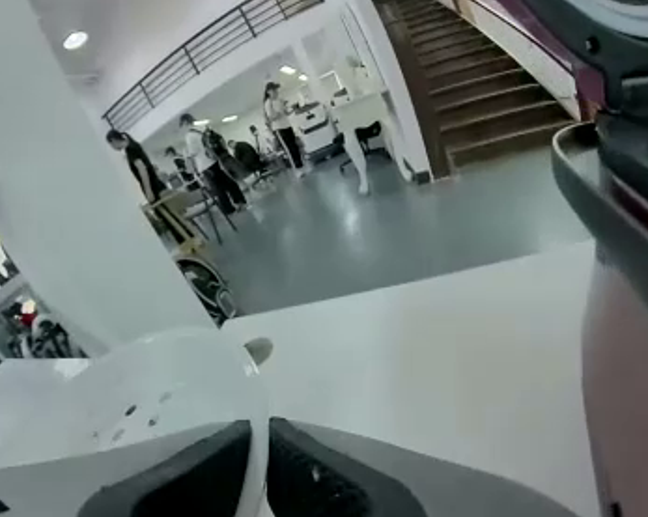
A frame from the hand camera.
Between the spot at 170,41 and the spot at 204,295, the one that lies farther from the camera is the spot at 170,41.
Measured from the camera, the spot at 266,376 is 31 cm away.
The difference in camera distance, the spot at 210,45 minus the spot at 450,66, is 191 cm.
From the viewpoint of this photo, the spot at 501,336 is 26 cm away.
In this image, the depth of the spot at 408,260 is roughly 155 cm.
Measured in 3D, the distance from the spot at 266,376 to the spot at 204,295 is 103 cm.
